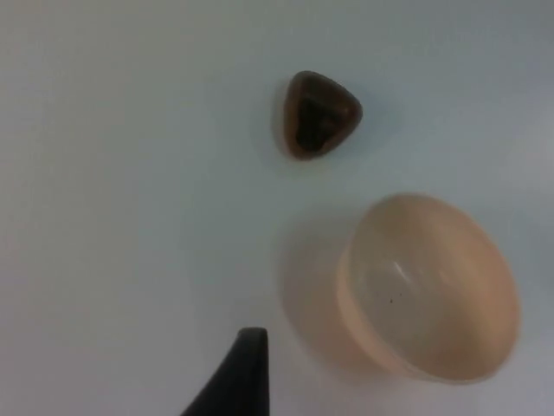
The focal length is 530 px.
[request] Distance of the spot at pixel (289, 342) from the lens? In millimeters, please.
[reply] 398
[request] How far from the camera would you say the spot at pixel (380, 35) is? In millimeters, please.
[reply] 616
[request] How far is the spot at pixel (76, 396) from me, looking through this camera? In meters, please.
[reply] 0.331
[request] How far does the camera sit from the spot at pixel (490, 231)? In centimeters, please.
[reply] 53.0
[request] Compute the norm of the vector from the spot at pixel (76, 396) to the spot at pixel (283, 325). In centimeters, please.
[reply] 15.0
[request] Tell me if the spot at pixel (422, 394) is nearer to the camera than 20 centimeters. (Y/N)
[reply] N
